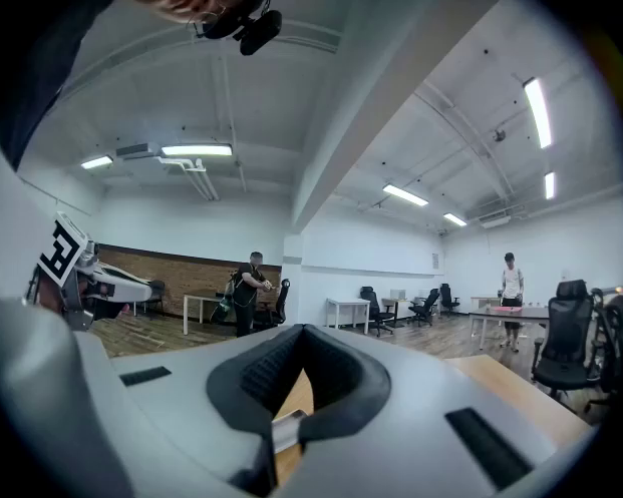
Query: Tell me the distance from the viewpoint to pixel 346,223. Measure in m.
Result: 3.831 meters
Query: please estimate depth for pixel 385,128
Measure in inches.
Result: 72.4 inches
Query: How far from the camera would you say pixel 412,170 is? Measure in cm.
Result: 260.0 centimeters
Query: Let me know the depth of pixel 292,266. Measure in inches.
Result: 124.5 inches
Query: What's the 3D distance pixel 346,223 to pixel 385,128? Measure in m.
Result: 2.340 meters
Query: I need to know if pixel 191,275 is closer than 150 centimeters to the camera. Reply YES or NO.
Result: NO
